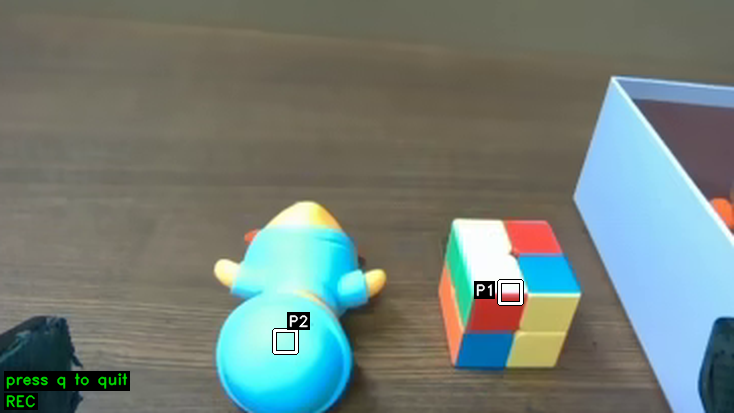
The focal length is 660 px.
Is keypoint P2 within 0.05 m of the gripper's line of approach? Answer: no
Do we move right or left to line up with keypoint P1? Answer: right
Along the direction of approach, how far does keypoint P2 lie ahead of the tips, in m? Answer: 0.116
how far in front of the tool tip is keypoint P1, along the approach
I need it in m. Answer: 0.148
